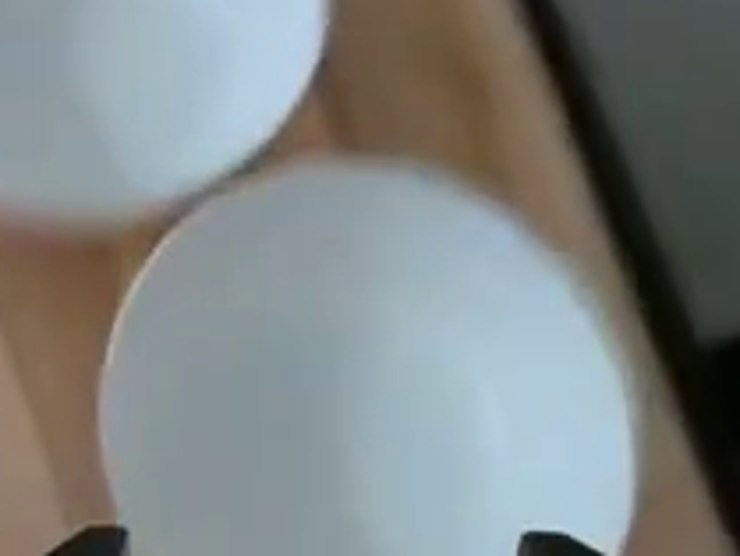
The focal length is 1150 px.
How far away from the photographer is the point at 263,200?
33.1 cm

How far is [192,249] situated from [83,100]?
0.088 metres

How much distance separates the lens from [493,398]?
0.380 meters

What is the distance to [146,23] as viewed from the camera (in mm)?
389

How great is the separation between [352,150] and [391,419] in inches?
3.98

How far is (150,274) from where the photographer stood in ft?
1.009

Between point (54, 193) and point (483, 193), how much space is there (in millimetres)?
159

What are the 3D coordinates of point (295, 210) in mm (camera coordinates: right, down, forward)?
(-23, -19, 341)

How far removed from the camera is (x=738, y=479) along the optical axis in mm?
422

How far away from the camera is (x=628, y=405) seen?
1.145 feet

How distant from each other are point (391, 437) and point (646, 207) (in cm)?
14.5

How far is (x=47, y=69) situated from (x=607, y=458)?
0.713ft

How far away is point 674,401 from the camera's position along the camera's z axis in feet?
1.394

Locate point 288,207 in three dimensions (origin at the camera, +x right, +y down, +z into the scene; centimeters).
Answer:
(-2.5, -2.0, 33.9)

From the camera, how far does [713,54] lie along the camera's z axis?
1686mm

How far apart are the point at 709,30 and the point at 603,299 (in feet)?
4.501

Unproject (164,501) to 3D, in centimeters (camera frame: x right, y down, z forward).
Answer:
(-5.7, 6.2, 31.0)

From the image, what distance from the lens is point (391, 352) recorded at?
382 mm
